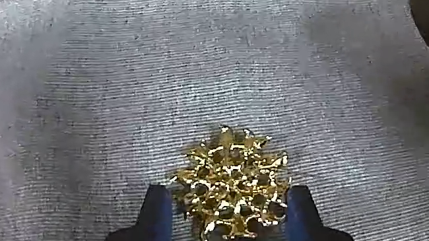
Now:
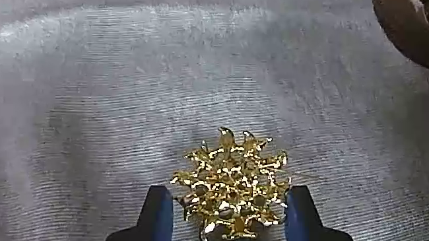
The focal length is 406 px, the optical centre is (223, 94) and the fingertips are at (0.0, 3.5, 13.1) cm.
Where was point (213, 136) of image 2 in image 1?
[217, 130]
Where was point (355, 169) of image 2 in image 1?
[374, 169]
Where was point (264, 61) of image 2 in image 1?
[275, 46]
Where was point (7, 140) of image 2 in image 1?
out of view
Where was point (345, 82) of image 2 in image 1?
[363, 72]
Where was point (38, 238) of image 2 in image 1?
out of view
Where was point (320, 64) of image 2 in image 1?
[337, 52]
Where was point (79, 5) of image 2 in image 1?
out of view
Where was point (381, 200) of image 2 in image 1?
[403, 205]
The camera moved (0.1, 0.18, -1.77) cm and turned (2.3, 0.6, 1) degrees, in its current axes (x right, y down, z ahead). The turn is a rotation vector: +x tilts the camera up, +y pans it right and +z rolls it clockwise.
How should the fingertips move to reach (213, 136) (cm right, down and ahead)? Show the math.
Same point in image 1: (217, 130)
Lens distortion: small
Without the rotation = (217, 130) rotated by (-2.3, -0.6, -1) degrees = (213, 147)
Shift in y = 147 - 136 = 11 px
Pixels from centre = 147 - 94 = 53 px
Depth = (focal length * move down - pixels from centre * move ahead) / shift = (406 * 0.18 - 53 * (-1.77)) / 11 = (73.08 - (-93.81)) / 11 = 166.89 / 11 = 15.2 cm
Right of the camera = (x - centre x) * depth / focal length = (213 - 223) * 15.2 / 406 = -0.4 cm
Down from the camera = (y - centre y) * depth / focal length = (136 - 94) * 15.2 / 406 = 1.6 cm
From the fingertips = (right, down, depth) - fingertips = (-0.4, 1.6, 15.2) - (0.0, 3.5, 13.1) = (-0.4, -1.9, 2.1) cm
Would closing now pinch that exact spot? no
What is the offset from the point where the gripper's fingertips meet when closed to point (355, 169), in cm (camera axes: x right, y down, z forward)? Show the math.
Same point in image 1: (374, 169)
Lens distortion: too large to triangulate
Depth: about 15.5 cm
Right of the camera: about 5.3 cm
Down from the camera: about 3.0 cm
From the fingertips = (right, down, depth) - fingertips = (5.3, 3.0, 15.5) - (0.0, 3.5, 13.1) = (5.3, -0.5, 2.4) cm
Would closing now pinch that exact spot? no
